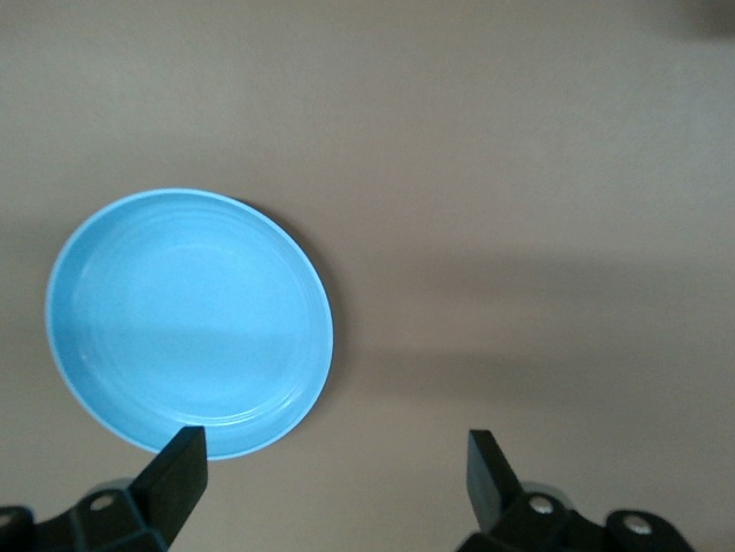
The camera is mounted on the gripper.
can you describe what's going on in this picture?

a round, light blue plate sits on a plain greyish-beige surface, left of center. two black gripper fingers reach in from the bottom edge, and soft shadows fall across the surface to the right of the plate.

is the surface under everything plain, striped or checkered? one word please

plain

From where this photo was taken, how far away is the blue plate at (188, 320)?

It's about 12.9 in away.

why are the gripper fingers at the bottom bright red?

they aren't red, they're black.

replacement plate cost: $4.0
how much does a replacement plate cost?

it costs $4.0

